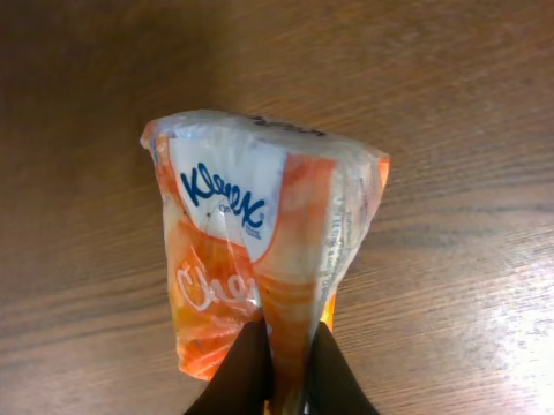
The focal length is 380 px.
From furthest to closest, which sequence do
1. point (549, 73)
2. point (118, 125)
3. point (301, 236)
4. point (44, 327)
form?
point (44, 327)
point (118, 125)
point (549, 73)
point (301, 236)

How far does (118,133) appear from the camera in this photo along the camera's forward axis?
17.4 cm

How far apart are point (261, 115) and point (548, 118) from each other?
0.384 feet

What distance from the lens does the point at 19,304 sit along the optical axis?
0.20 metres

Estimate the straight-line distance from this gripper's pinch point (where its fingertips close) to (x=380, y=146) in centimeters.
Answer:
9.9

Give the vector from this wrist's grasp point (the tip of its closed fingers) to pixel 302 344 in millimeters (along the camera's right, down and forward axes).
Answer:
(5, -6, -17)

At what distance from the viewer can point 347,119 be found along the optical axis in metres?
0.16

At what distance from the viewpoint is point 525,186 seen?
155 millimetres

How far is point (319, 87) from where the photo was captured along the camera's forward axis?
157 mm

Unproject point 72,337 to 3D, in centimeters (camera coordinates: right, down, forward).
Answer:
(-11.2, 7.1, 20.4)

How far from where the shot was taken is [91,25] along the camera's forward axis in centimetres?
16.5

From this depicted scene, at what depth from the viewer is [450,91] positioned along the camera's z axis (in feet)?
0.49

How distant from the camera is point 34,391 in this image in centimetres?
21.7

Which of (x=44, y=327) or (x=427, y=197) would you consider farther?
(x=44, y=327)

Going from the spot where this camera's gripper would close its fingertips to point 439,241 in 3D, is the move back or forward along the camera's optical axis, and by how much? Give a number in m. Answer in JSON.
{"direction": "forward", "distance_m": 0.070}

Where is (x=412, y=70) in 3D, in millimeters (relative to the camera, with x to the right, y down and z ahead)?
(55, -56, 151)

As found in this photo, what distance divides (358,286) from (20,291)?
17.9 cm

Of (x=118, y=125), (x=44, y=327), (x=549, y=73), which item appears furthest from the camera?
(x=44, y=327)

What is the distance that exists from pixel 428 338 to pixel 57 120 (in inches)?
8.04

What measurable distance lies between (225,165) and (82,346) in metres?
0.18

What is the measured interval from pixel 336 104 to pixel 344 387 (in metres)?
0.12

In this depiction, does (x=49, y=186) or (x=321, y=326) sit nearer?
(x=321, y=326)

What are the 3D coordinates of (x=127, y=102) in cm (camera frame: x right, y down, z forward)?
(-6.8, -4.8, 17.0)

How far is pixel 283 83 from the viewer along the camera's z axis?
0.522ft

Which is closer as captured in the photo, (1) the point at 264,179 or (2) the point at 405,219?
(1) the point at 264,179

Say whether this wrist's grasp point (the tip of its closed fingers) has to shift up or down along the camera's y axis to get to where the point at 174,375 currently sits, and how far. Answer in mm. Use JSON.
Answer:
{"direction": "down", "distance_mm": 55}

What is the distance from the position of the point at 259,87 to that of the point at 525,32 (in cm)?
10.7
